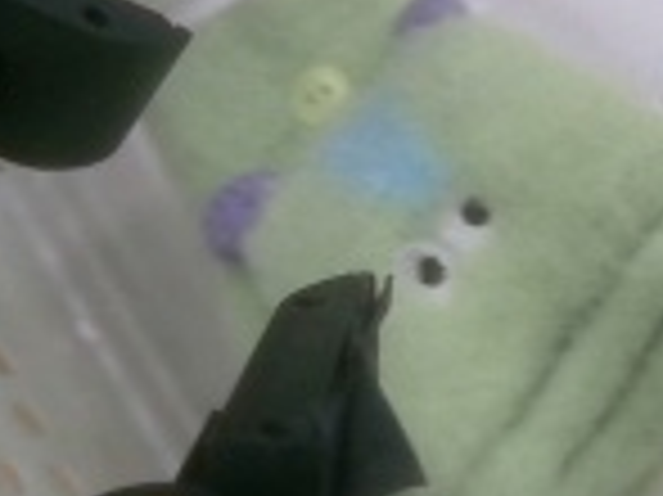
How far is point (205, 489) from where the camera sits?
0.071 meters

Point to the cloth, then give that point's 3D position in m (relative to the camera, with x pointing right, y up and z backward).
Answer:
(502, 286), at (0.025, -0.006, -0.142)

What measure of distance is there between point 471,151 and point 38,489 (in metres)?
0.099

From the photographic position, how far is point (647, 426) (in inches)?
5.29

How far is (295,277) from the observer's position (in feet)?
0.509

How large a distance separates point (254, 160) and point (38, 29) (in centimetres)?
6.7

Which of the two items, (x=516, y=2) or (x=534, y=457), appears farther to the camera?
(x=516, y=2)

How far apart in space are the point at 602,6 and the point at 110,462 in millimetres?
140

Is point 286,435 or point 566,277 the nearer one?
point 286,435

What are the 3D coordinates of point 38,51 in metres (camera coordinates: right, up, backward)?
(-0.031, 0.021, -0.113)

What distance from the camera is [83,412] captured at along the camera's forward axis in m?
0.213

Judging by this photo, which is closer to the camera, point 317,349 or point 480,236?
point 317,349

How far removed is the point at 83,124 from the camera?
12.1 centimetres

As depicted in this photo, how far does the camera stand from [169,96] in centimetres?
18.5

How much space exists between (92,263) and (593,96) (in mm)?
126

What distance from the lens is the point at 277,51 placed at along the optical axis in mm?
180

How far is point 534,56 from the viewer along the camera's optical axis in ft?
0.486

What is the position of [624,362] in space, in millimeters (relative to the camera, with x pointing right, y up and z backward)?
(42, -16, -136)
